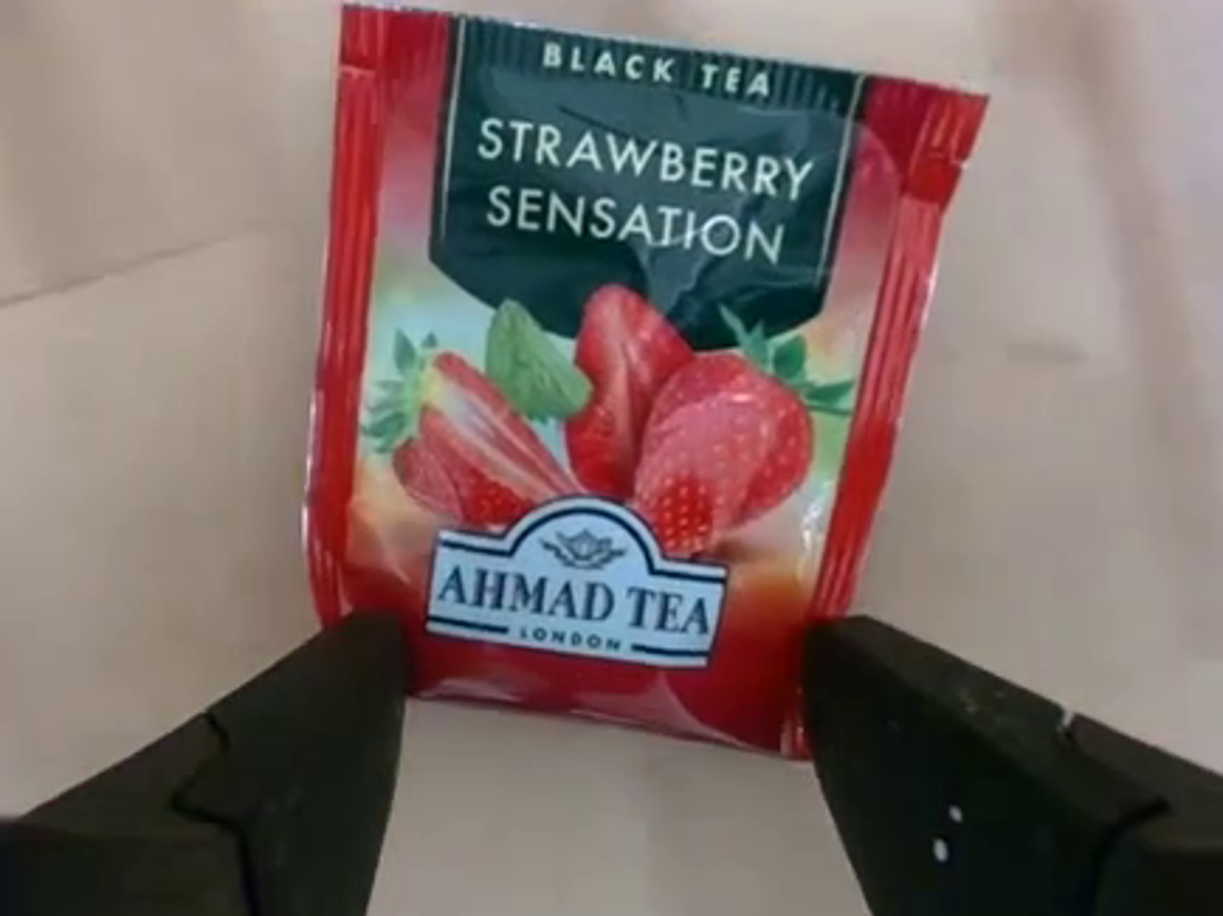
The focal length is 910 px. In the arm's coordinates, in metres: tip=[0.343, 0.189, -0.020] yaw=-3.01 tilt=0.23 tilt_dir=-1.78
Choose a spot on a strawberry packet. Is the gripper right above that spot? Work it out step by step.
Strawberry packet: at (638, 215)
Where the gripper would land: (604, 625)
Gap right in the picture: about 0.000 m
Gap up in the picture: about 0.045 m
Picture right, in the arm's axes = (cos(yaw), sin(yaw)) = (cos(-3.01), sin(-3.01)) = (-0.991, -0.131)
Picture up, in the arm's axes = (-sin(yaw), cos(yaw)) = (0.131, -0.991)
Move = gap right * picture right + gap up * picture up = 0.000 * (-0.991, -0.131) + 0.045 * (0.131, -0.991) = (0.006, -0.045) m
Goal = tip + move = (0.343, 0.189) + (0.006, -0.045) = (0.349, 0.144) m
Distance to move = sqrt(0.006^2 + (-0.045)^2) = 0.045 m
Lined up (within 0.02 m)? 0.045 >= 0.02, so no
